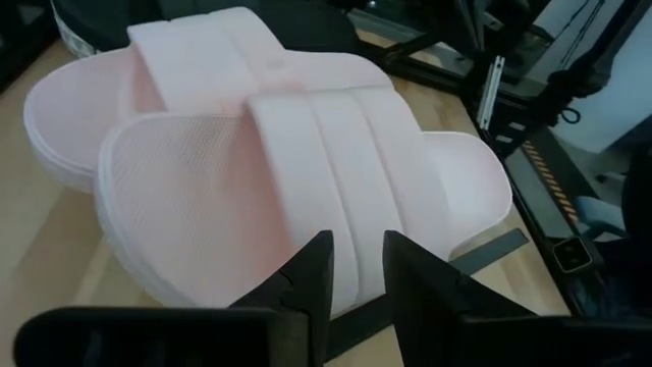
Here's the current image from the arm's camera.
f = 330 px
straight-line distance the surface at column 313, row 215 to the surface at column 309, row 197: 8 millimetres
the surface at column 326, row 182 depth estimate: 139 millimetres
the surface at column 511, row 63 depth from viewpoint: 724 millimetres
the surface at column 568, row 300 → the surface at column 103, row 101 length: 582 millimetres
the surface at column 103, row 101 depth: 178 millimetres
